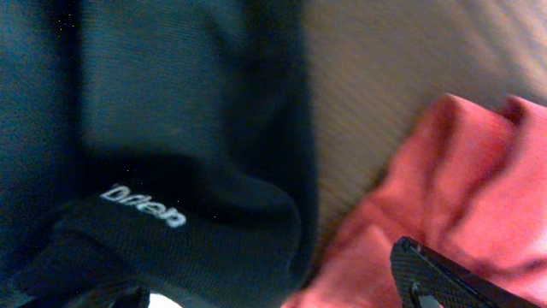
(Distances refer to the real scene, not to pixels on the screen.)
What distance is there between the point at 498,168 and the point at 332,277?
86mm

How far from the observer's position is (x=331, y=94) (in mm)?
107

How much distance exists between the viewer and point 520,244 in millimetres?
122

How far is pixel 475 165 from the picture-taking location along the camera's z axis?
0.118 meters

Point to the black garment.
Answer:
(171, 127)

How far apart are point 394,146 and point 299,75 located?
0.050 meters

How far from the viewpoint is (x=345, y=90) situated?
10.7cm

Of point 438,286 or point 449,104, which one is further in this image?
point 449,104

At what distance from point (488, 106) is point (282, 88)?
0.089m

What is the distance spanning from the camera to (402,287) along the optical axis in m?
0.090

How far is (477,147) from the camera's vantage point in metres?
0.116

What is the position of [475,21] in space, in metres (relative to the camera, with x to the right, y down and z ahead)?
(0.080, -0.053, 0.110)

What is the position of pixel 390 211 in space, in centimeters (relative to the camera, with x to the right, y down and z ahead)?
(5.0, 2.5, 12.1)

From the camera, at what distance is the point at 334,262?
0.400ft

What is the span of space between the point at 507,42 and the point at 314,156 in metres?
0.093

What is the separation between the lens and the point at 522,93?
0.119 m

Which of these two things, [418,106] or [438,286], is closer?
[438,286]

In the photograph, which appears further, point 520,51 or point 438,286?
point 520,51
